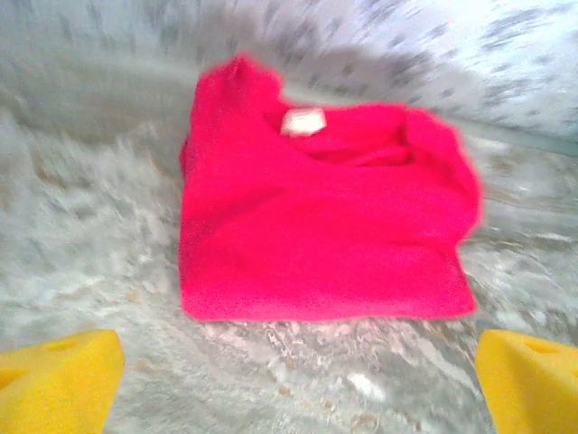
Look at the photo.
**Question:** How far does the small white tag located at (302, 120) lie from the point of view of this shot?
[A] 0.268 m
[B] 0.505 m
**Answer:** A

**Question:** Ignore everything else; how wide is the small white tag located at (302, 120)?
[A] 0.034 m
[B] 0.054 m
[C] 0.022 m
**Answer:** C

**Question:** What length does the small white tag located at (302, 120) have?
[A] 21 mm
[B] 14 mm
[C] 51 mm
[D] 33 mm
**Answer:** D

